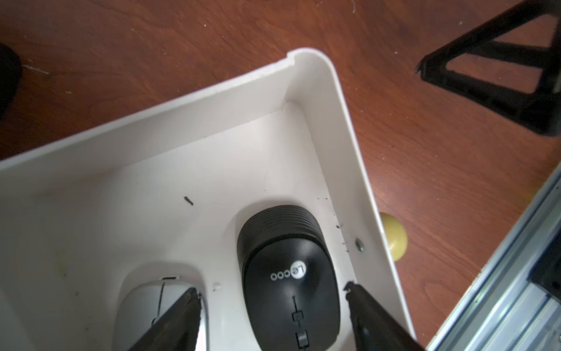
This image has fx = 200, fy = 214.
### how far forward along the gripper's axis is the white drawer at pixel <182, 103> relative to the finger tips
Roughly 0.03 m.

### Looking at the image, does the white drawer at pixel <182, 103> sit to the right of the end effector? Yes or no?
No.

